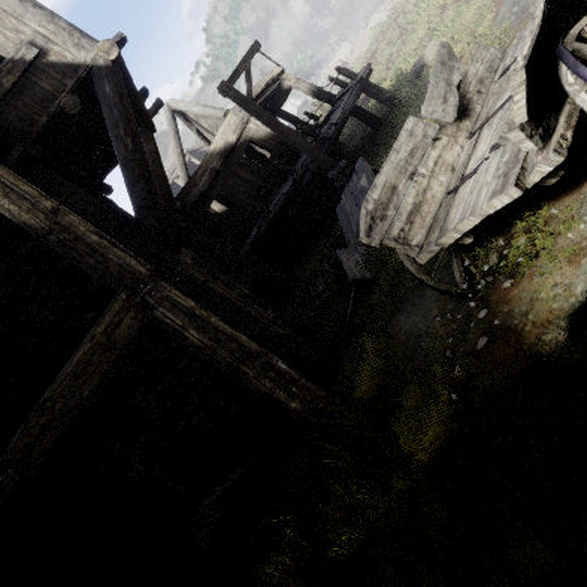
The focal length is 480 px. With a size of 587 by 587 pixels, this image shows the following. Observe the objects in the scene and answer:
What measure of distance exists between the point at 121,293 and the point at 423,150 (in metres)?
3.32

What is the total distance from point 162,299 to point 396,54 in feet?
69.0

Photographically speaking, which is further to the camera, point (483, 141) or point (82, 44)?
point (82, 44)

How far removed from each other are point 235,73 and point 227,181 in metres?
6.41

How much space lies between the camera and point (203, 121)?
20.3m

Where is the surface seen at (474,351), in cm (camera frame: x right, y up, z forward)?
(145, -46, 430)

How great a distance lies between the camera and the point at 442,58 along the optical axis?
5.47 m

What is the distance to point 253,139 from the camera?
17.4m

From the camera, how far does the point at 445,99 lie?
4.97 meters

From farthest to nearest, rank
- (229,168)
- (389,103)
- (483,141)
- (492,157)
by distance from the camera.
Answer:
(229,168) → (389,103) → (483,141) → (492,157)

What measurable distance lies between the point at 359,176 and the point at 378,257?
97.5 inches

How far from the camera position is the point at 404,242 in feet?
13.9

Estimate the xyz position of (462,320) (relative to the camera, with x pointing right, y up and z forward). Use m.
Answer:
(1.47, -0.22, 4.64)

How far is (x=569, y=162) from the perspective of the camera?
11.7 feet

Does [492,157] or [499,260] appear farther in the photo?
[499,260]

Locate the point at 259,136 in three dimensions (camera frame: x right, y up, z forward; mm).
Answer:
(-1346, 5887, 17422)

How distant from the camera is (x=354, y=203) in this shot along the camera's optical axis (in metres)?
10.0

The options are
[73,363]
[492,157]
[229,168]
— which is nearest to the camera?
[492,157]

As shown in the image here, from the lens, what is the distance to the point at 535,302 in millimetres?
3914

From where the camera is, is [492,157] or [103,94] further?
[103,94]

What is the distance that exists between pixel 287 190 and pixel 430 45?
643 cm

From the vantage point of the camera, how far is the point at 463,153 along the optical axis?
4759mm

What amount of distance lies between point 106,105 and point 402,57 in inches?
664
